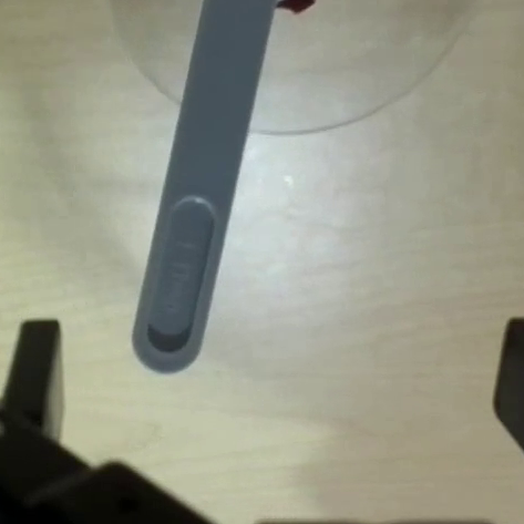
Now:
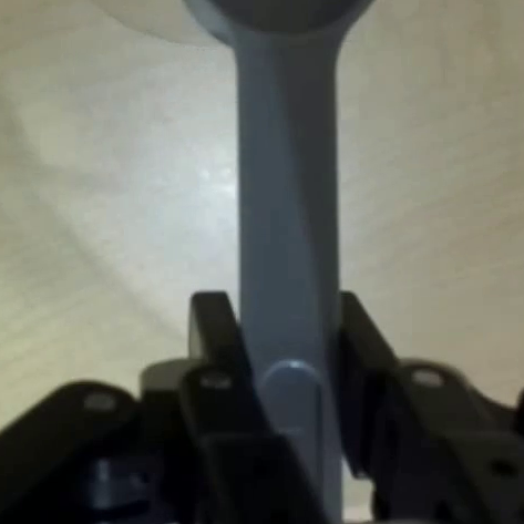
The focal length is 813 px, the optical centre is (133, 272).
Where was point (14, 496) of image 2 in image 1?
on the gripper
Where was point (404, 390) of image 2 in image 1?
on the gripper
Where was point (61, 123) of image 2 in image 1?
[93, 144]
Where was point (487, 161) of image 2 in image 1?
[494, 274]
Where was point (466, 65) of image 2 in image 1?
[495, 183]
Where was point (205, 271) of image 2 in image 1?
hidden
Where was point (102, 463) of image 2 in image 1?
on the gripper
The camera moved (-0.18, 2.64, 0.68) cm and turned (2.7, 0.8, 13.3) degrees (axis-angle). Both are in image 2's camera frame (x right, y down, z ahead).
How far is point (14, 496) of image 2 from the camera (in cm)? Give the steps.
In image 1: it moves with the camera, so can't triangulate
Depth ≈ 9.8 cm
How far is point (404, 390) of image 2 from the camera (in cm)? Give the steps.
In image 1: it moves with the camera, so can't triangulate
Depth ≈ 12.6 cm
